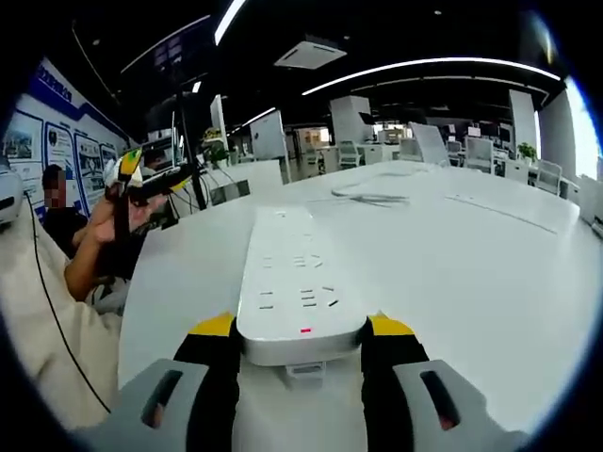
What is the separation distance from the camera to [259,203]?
47.2 centimetres

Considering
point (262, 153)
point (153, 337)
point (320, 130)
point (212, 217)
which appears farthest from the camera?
point (320, 130)

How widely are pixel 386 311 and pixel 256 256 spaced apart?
0.11 metres

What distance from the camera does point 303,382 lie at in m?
0.09

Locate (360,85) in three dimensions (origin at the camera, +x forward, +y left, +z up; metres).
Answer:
(4.399, -1.687, 4.126)

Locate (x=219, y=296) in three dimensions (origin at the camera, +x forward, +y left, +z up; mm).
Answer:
(173, 79, -64)

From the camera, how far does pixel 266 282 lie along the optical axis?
0.12m

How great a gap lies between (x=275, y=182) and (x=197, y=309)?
204.3 centimetres

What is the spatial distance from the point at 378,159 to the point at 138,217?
11.755 ft

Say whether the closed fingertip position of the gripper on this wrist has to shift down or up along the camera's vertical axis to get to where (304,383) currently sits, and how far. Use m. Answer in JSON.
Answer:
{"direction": "down", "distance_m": 0.033}

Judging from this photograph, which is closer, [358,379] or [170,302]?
[358,379]

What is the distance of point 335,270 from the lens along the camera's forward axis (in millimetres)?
137

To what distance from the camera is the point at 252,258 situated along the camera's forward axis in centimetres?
15.5

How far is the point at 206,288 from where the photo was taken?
7.28 inches

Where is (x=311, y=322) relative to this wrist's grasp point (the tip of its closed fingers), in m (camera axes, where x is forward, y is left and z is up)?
(-0.037, 0.006, 0.009)

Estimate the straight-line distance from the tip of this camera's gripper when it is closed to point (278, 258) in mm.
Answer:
51

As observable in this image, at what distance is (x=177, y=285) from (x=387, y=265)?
0.23 metres

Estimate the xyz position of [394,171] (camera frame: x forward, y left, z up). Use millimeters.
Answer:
(660, -345, 214)

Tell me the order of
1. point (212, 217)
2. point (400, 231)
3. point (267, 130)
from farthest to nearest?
point (267, 130)
point (212, 217)
point (400, 231)

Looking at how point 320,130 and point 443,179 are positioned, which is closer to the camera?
point 443,179

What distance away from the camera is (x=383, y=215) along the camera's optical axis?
314mm

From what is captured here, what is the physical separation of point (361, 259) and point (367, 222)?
10.4 cm

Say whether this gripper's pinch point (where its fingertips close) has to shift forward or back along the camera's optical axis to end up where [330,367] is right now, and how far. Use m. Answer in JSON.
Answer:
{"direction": "back", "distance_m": 0.030}

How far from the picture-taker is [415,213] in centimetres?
30.1

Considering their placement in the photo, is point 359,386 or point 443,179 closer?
point 359,386

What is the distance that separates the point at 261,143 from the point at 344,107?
4126mm

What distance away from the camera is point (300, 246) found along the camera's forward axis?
0.17 metres
